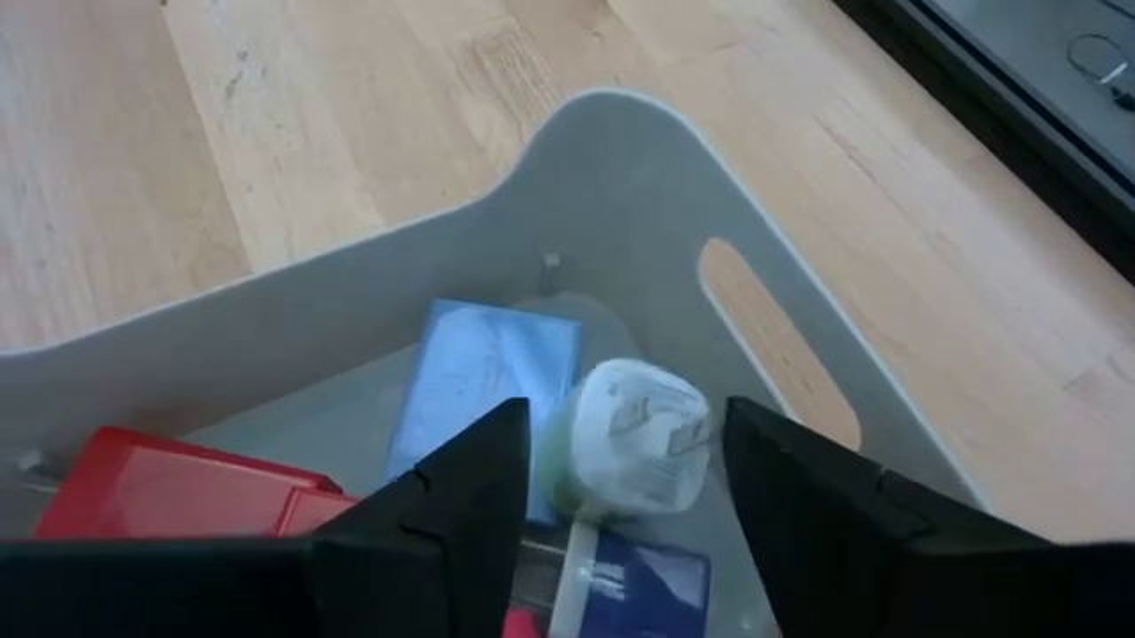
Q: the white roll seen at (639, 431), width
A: 2.9 centimeters.
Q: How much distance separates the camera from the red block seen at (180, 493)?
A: 13.3 centimeters.
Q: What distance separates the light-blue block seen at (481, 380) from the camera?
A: 15.2 centimeters.
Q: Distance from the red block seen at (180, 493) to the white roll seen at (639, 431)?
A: 10.9 centimeters.
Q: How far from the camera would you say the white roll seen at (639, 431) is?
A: 11.0 centimeters.
